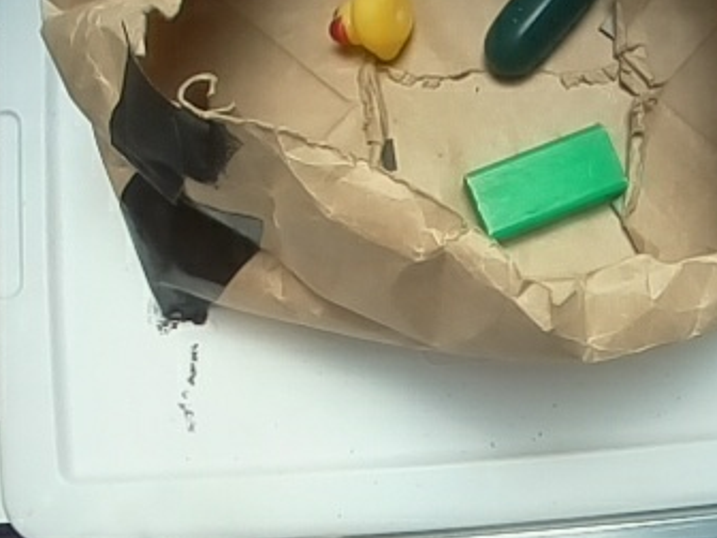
> What's the as-the-crow-flies distance from the surface at [342, 80] to the duck at [376, 13]?
0.03 metres
> Is the duck at [376, 13] less than 0.7 metres out from the lens?
Yes
> What's the range from the camera to the surface at [500, 131]?
0.29 metres
